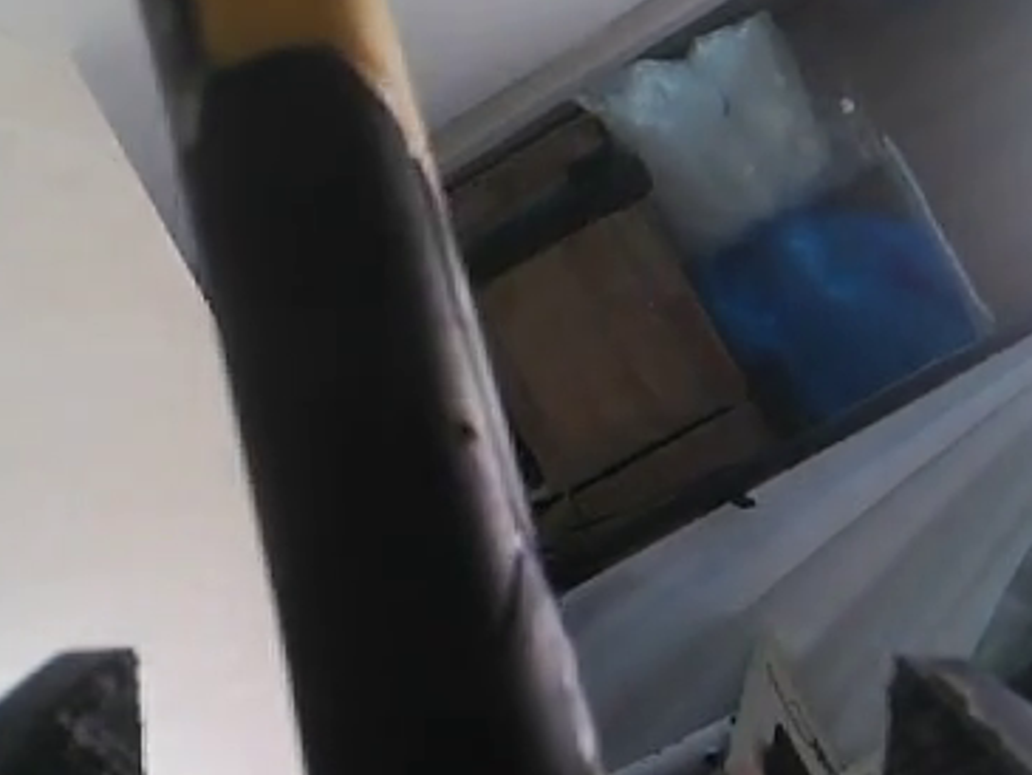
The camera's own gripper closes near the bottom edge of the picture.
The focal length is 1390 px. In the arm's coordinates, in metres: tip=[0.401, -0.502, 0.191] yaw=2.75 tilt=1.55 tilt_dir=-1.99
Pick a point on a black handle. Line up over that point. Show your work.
Black handle: at (419, 618)
Spot straight below the gripper: left of the image
Gap right in the image ~ -0.028 m (measured parallel to the ground, though from here the point appears right of the landing spot)
Gap up in the image ~ -0.021 m
Image right, in the arm's axes = (cos(yaw), sin(yaw)) = (cos(2.75), sin(2.75)) = (-0.924, 0.382)
Image up, in the arm's axes = (-sin(yaw), cos(yaw)) = (-0.382, -0.924)
Move = gap right * image right + gap up * image up = -0.028 * (-0.924, 0.382) + (-0.021) * (-0.382, -0.924) = (0.034, 0.009) m
Goal = tip + move = (0.401, -0.502) + (0.034, 0.009) = (0.435, -0.493) m
Length of the move = sqrt(0.034**2 + 0.009**2) = 0.035 m
Lined up already (within 0.02 m)? 0.035 >= 0.02, so no
